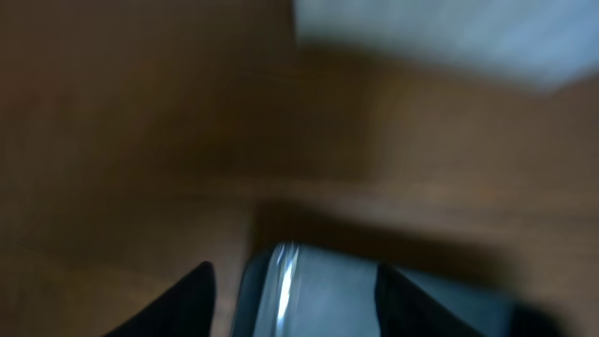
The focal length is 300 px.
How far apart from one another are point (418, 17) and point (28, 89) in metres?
0.284

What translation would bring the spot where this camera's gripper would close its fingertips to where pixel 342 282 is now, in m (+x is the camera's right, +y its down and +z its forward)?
(0.034, 0.043, 0.115)

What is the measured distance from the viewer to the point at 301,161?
0.714 ft

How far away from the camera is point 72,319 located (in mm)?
222

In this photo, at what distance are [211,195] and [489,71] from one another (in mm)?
217

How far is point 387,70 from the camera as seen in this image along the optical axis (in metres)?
0.216

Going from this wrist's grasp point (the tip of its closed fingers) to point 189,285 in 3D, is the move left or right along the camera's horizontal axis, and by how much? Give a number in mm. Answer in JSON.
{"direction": "left", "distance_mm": 28}

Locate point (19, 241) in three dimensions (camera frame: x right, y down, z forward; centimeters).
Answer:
(-20.7, 5.5, 22.6)

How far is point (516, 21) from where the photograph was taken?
0.556 feet

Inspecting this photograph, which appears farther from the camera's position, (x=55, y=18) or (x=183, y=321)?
(x=55, y=18)

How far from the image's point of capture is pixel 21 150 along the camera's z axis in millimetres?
227

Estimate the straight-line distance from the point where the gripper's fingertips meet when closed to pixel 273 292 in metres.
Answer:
0.127

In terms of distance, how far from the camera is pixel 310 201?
0.712 ft

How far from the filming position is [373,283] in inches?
8.33

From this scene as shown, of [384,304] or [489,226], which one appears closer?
[384,304]

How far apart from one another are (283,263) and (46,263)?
178mm

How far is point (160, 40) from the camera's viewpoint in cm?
22.4

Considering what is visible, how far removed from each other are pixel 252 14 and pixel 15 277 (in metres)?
0.264

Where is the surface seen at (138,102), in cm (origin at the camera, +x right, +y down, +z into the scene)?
(-11.6, -5.0, 22.4)

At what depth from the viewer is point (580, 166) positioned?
0.688 ft

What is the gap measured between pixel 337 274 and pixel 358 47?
163mm

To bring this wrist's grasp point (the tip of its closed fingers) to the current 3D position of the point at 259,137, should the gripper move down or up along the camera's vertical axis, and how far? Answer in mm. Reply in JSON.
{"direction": "up", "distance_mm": 59}

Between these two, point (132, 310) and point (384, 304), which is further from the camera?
point (132, 310)

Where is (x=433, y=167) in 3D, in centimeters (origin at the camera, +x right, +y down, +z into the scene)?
(9.9, -0.2, 21.4)

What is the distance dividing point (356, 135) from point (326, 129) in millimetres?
22
